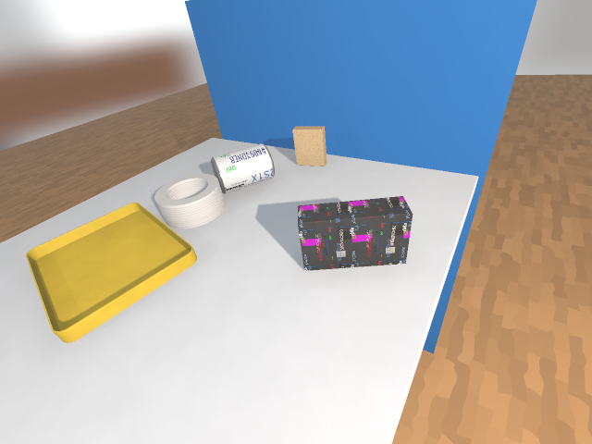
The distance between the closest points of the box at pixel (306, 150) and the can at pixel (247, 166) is 7 centimetres.
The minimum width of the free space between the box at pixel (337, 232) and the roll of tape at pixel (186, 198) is 19 centimetres.
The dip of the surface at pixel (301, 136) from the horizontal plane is 90 deg.
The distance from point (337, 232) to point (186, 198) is 35 centimetres.
